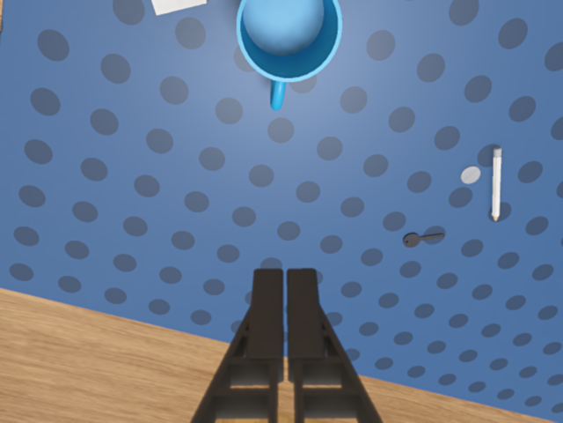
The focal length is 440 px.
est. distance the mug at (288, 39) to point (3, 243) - 16.6 in.
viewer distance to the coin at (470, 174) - 20.5 in.
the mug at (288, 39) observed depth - 16.9 in.
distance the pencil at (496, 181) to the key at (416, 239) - 4.6 in.
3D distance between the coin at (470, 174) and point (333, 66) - 8.4 in.
